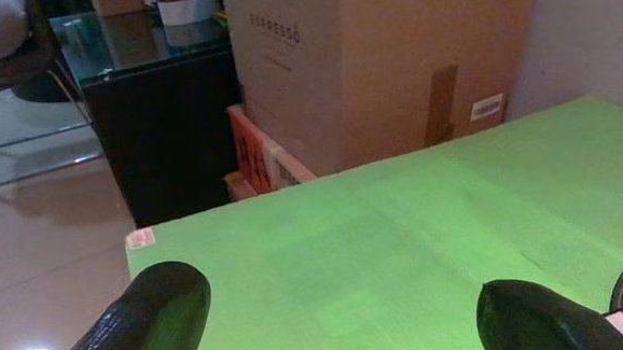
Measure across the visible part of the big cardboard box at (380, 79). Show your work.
Physical span ~ 43.2 cm
Opposite edges: (239, 79), (514, 79)
Span in pixels = 514 - 239 = 275 px
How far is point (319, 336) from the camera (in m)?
0.288
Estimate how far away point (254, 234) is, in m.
0.376
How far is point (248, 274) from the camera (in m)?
0.337
